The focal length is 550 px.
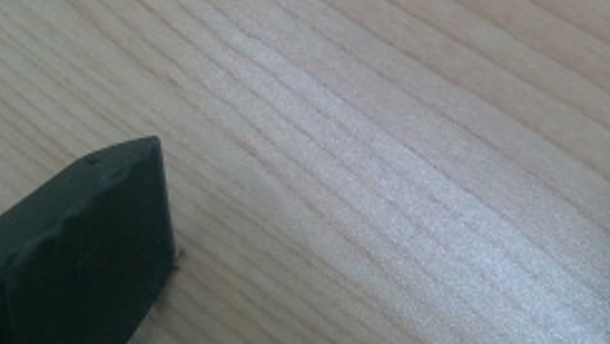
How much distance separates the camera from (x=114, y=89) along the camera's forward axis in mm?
119

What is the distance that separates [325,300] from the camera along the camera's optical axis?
0.098 metres

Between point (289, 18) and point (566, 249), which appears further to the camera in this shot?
point (289, 18)

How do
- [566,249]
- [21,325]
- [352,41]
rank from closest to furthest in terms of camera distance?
1. [21,325]
2. [566,249]
3. [352,41]

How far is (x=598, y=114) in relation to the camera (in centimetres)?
10.2

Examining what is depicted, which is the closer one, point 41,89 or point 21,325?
point 21,325

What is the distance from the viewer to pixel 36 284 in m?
0.062

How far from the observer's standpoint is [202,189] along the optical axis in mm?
108

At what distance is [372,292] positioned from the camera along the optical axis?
9.7cm

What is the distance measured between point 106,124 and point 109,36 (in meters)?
0.022

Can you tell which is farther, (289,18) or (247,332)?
(289,18)

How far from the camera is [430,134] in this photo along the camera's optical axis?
0.346 feet

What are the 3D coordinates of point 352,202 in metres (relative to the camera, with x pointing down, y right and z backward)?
(0.006, 0.009, -0.103)

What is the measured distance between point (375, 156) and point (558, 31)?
49 mm

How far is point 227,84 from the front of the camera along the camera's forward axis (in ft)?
0.380

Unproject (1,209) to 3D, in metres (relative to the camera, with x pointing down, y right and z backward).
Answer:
(0.007, -0.056, -0.112)

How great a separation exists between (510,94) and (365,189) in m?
0.036

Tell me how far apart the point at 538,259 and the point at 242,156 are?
0.059 meters

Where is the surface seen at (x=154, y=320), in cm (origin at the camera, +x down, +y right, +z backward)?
(2.5, -2.5, -10.1)

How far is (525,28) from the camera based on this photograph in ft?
0.363

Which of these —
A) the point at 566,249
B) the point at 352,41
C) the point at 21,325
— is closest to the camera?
the point at 21,325

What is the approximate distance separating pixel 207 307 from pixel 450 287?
42 millimetres
